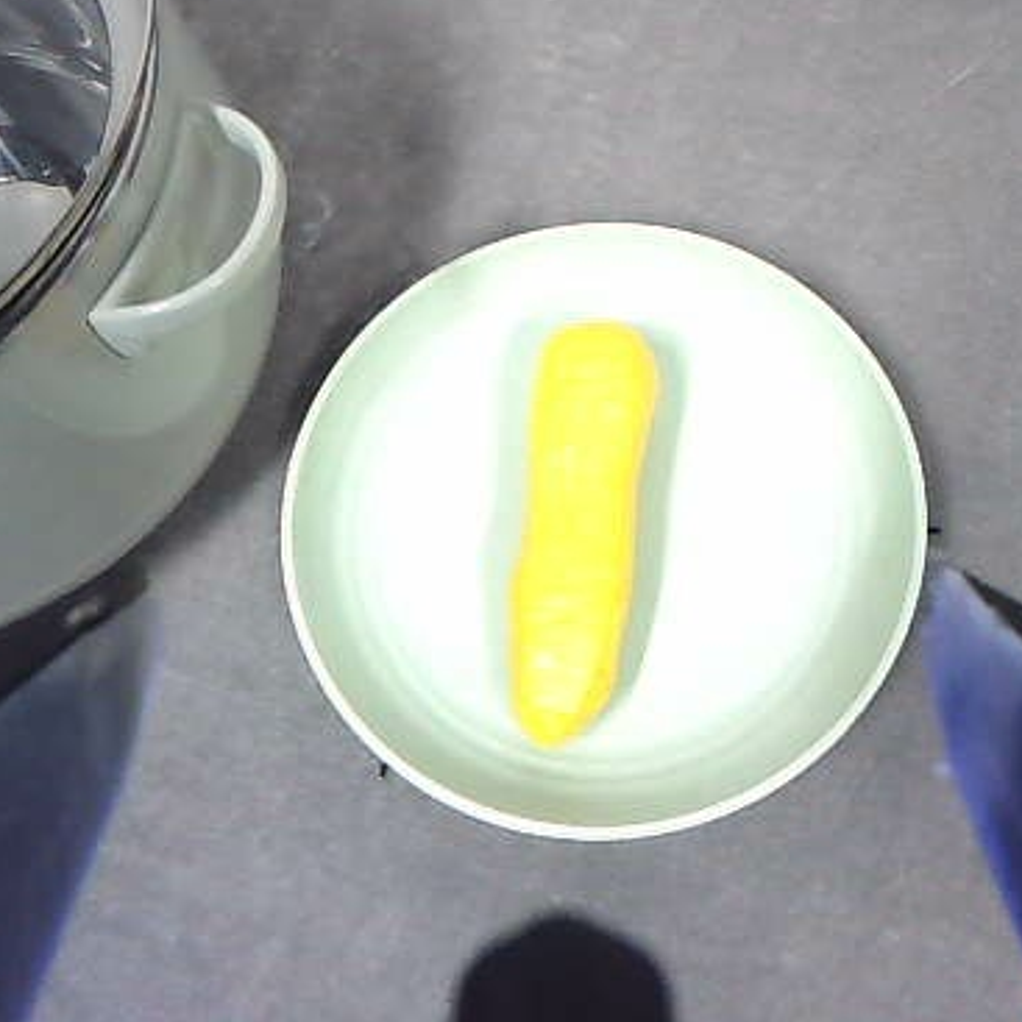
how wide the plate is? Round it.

8 in

